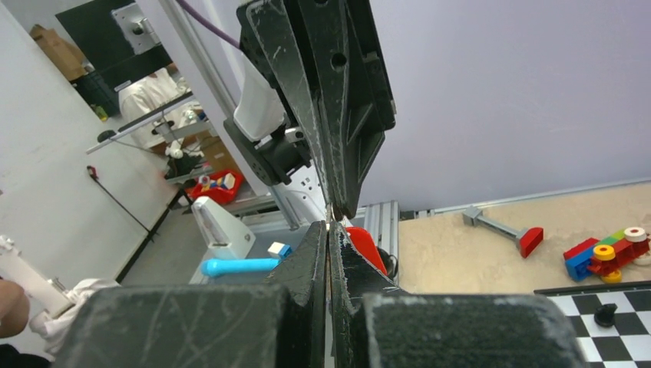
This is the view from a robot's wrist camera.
Please give distance of the surface at x=32, y=226 from the surface at x=176, y=337.
A: 601.3 cm B: 267.1 cm C: 400.8 cm D: 178.0 cm

B

distance from camera to the surface at x=428, y=188?
A: 85.9 cm B: 45.8 cm C: 161.2 cm

A

What's the z-distance of the surface at x=598, y=313 from the camera?
A: 94.5 cm B: 48.9 cm

B

